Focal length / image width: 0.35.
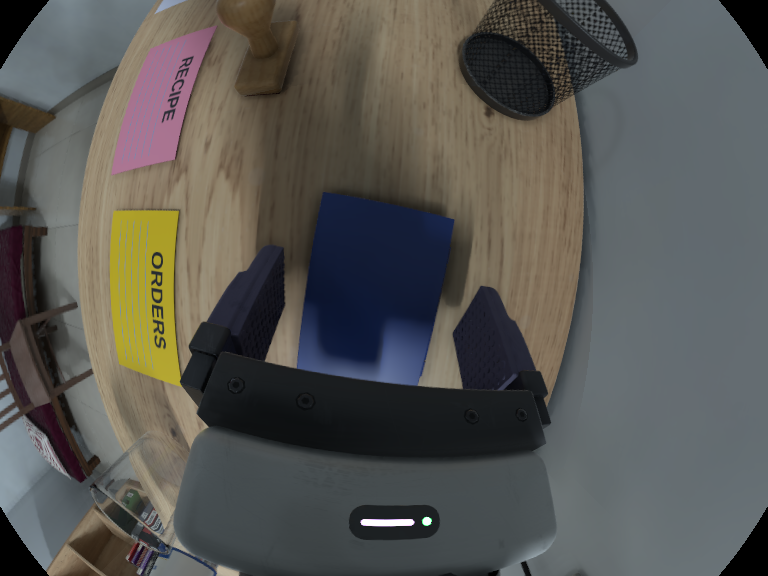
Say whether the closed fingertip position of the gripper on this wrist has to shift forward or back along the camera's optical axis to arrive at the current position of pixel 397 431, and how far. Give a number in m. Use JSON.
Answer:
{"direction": "back", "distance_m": 0.075}

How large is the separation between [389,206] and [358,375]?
95mm

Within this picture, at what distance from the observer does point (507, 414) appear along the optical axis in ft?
0.214

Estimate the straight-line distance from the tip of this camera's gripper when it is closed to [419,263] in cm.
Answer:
2.9

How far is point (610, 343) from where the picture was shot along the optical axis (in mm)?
146

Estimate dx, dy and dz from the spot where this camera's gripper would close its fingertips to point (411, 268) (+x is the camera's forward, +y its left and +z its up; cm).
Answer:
(0.9, -1.7, 1.4)

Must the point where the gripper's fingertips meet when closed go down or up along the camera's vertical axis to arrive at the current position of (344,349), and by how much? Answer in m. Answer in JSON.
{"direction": "down", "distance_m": 0.030}

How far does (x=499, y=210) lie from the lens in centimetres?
15.8

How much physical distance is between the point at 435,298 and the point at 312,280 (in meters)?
0.067

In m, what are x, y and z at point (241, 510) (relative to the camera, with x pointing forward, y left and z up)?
(0.034, 0.028, -0.043)

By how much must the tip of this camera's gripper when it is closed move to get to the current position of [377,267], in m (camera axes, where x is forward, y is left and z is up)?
(0.007, 0.001, 0.014)

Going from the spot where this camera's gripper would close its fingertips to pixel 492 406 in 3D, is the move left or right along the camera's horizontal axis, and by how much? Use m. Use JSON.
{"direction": "right", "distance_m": 0.034}

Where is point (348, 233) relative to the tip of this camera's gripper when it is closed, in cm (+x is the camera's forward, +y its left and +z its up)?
(0.2, 1.6, 3.2)

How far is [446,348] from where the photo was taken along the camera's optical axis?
0.168m

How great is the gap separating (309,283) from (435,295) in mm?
68

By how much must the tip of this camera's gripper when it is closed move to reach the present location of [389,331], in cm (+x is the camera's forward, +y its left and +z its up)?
(1.3, -0.6, -2.0)

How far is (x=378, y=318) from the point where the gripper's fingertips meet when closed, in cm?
1.7

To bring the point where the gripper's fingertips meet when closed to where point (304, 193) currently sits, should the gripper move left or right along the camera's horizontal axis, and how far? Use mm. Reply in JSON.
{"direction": "left", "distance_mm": 44}

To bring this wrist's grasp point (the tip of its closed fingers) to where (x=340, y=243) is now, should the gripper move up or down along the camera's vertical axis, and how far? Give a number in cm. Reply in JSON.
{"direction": "up", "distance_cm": 2.7}

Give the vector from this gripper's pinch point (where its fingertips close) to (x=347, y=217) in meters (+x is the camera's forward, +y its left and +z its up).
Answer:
(0.001, 0.016, 0.040)
